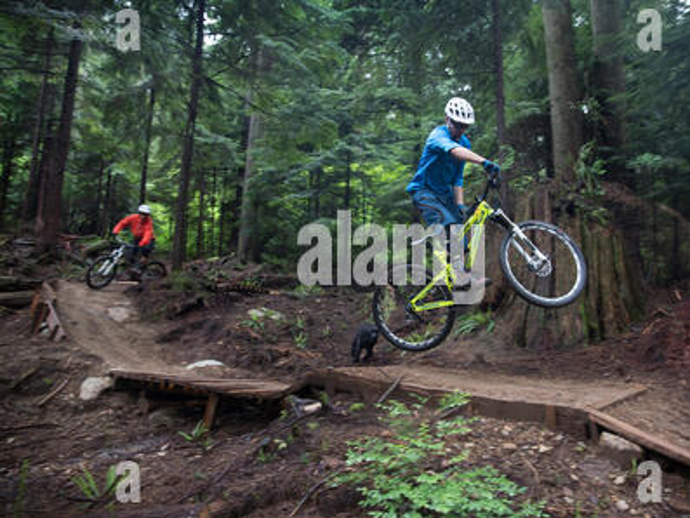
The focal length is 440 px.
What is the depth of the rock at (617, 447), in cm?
350.2
